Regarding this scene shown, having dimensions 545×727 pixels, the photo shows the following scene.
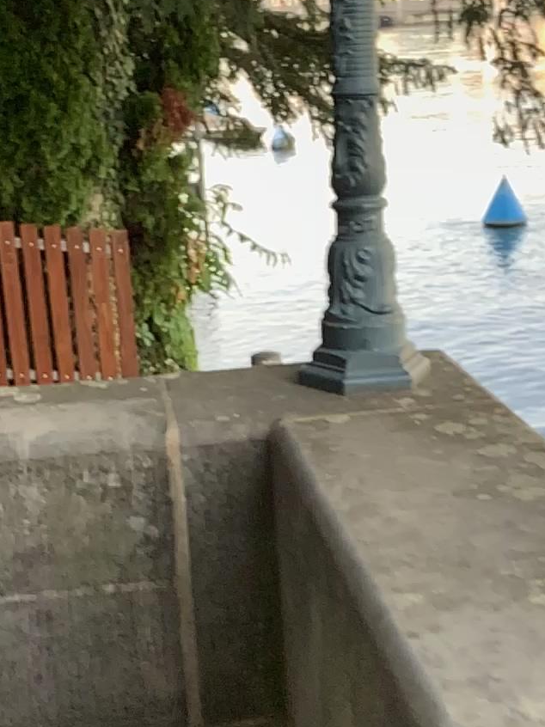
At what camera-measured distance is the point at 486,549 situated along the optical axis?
6.08 ft

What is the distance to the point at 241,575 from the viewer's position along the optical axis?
2.57 meters

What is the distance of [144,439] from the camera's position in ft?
8.21

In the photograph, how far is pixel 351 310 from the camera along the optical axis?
266 cm

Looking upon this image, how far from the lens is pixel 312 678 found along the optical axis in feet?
7.17

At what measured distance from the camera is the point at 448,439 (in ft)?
7.58

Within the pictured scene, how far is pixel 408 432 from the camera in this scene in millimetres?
2354

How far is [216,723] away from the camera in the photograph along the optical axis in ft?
8.67

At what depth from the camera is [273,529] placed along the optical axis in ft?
8.15
